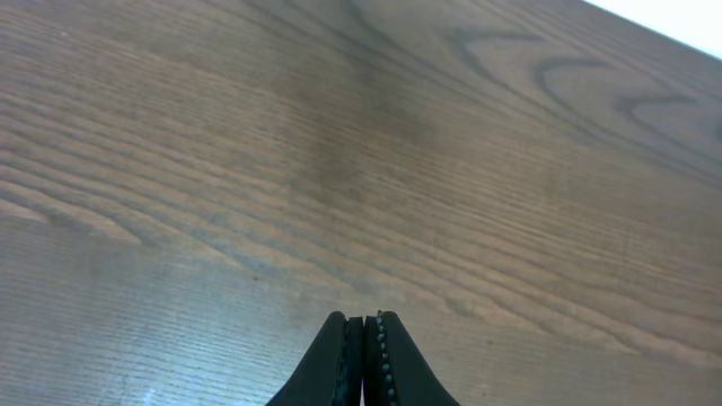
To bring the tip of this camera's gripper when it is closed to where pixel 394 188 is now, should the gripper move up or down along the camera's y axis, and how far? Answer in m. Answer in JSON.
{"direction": "up", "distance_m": 0.046}

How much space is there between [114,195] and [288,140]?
0.132m

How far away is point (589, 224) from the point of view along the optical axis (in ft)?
1.161

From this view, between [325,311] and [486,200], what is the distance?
0.172 metres

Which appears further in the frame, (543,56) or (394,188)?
(543,56)

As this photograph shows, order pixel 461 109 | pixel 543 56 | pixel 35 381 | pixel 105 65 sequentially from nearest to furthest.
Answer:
1. pixel 35 381
2. pixel 105 65
3. pixel 461 109
4. pixel 543 56

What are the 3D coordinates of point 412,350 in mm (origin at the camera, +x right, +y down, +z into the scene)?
(10, 29, 73)

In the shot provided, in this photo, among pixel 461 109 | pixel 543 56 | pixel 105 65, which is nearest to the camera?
pixel 105 65

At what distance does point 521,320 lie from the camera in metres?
0.324

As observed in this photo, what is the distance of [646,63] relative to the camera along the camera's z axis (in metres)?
0.400

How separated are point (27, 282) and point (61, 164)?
8.3 centimetres

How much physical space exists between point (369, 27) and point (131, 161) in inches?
8.86

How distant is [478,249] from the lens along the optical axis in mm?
323

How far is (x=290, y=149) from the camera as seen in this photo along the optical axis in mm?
296

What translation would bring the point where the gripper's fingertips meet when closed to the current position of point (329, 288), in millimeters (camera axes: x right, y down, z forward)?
(-26, 33, 194)

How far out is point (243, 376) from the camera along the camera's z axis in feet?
0.874

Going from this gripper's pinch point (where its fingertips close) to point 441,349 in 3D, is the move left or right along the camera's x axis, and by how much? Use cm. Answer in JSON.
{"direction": "right", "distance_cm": 6.6}

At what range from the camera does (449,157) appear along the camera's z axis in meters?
0.328

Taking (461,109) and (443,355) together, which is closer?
(443,355)

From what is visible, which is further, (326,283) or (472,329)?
(472,329)

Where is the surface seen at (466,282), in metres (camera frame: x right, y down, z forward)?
(0.089, 0.068, 0.316)

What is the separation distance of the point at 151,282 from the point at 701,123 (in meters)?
0.570

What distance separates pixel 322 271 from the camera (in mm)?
289

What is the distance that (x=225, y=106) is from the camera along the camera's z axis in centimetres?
28.9

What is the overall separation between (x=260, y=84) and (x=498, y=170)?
223mm

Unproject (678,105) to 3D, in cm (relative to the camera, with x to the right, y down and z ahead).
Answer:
(35.0, -10.9, 40.3)

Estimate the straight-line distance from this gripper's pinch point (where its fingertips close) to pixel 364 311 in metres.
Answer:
0.204
